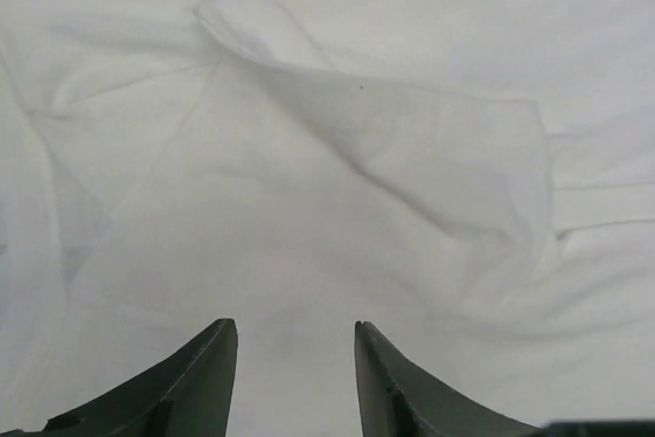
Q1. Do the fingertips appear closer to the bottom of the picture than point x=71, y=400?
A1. No

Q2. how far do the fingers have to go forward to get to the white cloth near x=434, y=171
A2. 10.2 centimeters

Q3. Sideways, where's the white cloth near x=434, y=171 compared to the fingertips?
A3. Right: 6.7 centimeters

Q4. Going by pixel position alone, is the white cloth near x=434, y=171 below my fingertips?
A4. No

